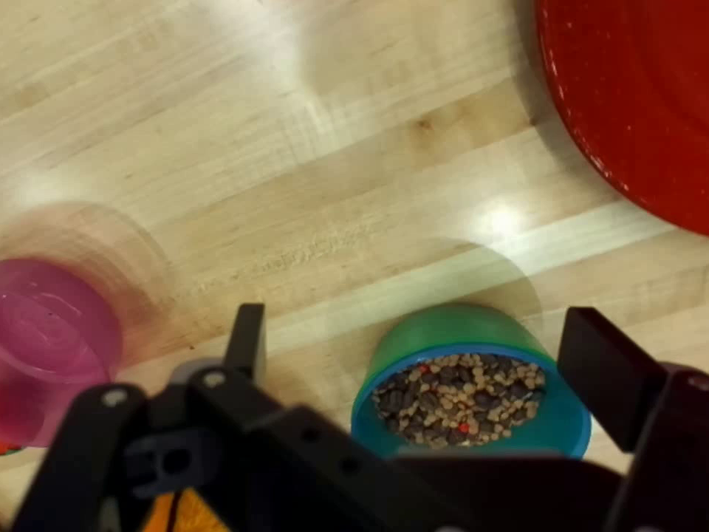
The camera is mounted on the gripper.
From the viewpoint of this shot, is pixel (630,419) under 0.2 meters away? Yes or no?
Answer: Yes.
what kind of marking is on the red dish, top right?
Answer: Small pale specks
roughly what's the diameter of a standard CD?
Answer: About 12 cm
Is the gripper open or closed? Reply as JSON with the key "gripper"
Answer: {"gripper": "open"}
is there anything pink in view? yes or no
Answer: Yes, on the left
Measure the straight-line distance from the green bowl at pixel (463,326) to pixel (584,338). In m, please.
Answer: 0.132
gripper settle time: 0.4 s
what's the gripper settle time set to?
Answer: The gripper settle time is 0.4 s.
